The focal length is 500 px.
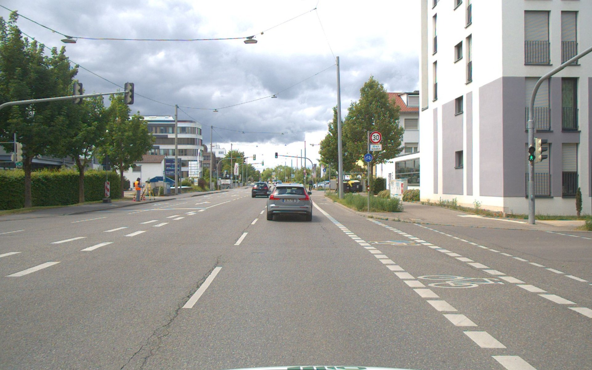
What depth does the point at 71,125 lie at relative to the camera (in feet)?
96.5

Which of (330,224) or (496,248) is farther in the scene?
(330,224)

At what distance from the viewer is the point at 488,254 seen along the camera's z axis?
1071cm

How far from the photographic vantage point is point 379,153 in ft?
94.0

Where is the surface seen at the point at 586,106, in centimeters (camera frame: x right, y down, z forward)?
(1299, -325, 2260)

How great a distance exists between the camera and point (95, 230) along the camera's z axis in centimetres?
1541

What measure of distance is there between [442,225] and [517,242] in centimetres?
552

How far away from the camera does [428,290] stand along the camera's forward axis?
23.2 ft

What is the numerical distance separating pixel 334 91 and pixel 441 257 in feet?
103

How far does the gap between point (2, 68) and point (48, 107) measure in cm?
326

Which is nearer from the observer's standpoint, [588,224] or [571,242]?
[571,242]

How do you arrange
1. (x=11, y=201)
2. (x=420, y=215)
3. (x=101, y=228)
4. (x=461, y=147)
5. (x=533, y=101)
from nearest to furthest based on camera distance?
(x=101, y=228) < (x=533, y=101) < (x=420, y=215) < (x=461, y=147) < (x=11, y=201)

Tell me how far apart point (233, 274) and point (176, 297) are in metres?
1.73

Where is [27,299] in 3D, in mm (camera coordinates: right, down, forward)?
(-3416, 1408, 6234)

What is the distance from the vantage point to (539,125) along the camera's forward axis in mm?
22694

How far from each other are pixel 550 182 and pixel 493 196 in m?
2.50

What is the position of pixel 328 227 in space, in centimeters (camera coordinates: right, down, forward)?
(94, 149, 1693)

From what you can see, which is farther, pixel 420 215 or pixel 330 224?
pixel 420 215

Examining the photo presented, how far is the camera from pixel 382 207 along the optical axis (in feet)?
87.2

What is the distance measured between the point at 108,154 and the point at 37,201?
5698 millimetres

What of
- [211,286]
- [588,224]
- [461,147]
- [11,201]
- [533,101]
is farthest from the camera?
[11,201]

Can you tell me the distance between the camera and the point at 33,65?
29.8 m

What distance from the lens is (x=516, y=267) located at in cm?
919
